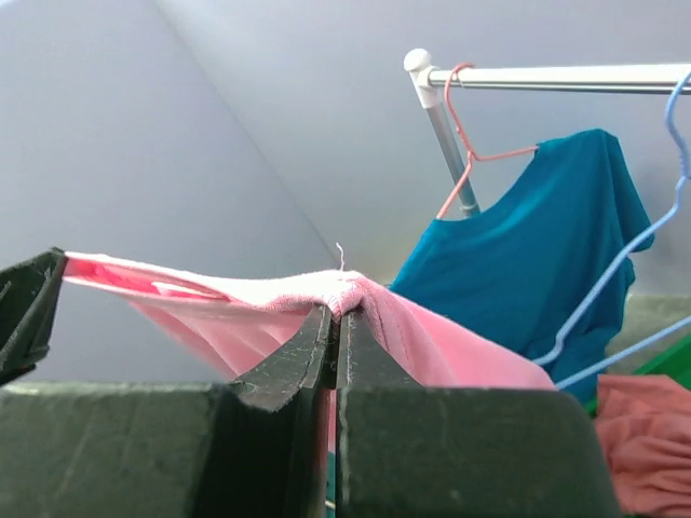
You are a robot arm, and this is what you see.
Prompt: What is the true 3D distance from point [198, 106] to point [231, 432] (m)?
Response: 0.956

Prompt: How much is the distance from point [618, 96] to point [244, 155] (m)?
Response: 0.722

Prompt: Checking: how far is point [231, 432] from my camera right now (m)?
Response: 0.037

Prompt: Point [618, 96] and point [218, 109]: which of them is farther from the lens?
Response: point [218, 109]

Prompt: How far is point [187, 53] located from point [218, 109] (m)?
Response: 0.121

